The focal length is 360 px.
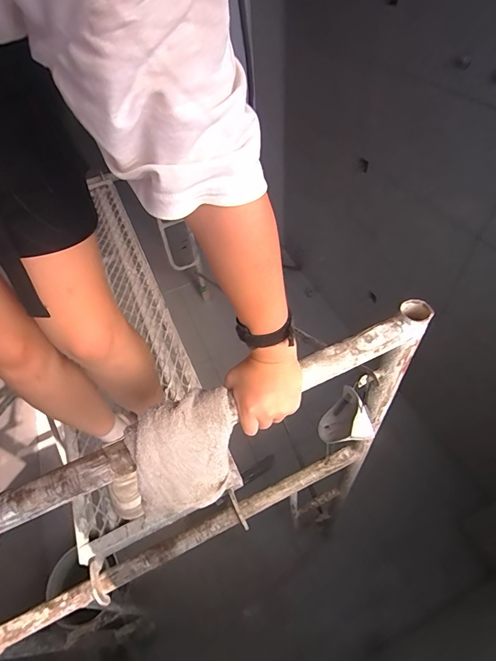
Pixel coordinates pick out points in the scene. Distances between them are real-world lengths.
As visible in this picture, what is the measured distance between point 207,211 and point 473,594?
2055 mm

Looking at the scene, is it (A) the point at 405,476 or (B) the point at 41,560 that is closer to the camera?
(B) the point at 41,560

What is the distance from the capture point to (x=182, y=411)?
430 millimetres

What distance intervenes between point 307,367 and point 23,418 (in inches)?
90.01

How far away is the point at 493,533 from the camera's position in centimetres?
161.7

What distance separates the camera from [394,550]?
1.824m

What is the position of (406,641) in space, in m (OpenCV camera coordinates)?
(0.706, 1.382, 1.599)

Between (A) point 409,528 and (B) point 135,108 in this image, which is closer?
(B) point 135,108

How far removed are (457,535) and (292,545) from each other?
2.587ft

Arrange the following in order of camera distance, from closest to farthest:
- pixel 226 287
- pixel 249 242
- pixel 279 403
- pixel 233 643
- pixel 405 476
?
pixel 249 242, pixel 226 287, pixel 279 403, pixel 233 643, pixel 405 476

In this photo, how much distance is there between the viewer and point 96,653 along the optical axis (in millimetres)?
1507

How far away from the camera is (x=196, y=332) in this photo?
2.655 metres

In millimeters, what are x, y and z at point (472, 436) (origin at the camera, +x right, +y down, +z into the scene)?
(1097, 516, 1757)

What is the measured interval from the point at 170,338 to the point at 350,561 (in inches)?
62.48

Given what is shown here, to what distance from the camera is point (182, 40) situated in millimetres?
192

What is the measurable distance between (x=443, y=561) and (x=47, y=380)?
6.347 feet

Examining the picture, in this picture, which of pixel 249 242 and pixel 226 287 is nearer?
pixel 249 242

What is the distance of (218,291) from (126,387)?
1973 mm

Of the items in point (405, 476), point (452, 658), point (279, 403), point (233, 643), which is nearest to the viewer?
point (279, 403)

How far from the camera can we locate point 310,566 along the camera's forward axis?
1901 mm

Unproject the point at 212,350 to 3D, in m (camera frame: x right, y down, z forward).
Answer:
(-0.253, 0.141, 2.540)

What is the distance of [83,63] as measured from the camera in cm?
19.6

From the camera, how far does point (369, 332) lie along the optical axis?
50.6 centimetres
